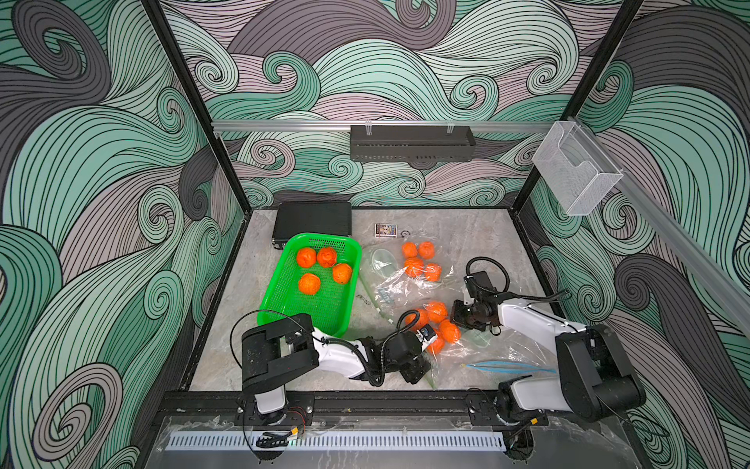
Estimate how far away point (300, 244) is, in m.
1.013
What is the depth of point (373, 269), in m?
1.023
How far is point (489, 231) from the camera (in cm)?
115.5
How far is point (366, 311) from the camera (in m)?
0.936
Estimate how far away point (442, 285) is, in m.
0.985
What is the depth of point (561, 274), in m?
1.004
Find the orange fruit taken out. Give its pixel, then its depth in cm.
(306, 257), 98.7 cm
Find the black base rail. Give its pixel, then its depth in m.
(299, 406), 0.742 m
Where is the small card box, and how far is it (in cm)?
(382, 230), 113.5 cm
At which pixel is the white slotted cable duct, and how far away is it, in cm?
(308, 441), 70.9 cm
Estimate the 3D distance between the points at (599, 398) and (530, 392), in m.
0.196
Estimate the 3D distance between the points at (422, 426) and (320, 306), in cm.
44.2
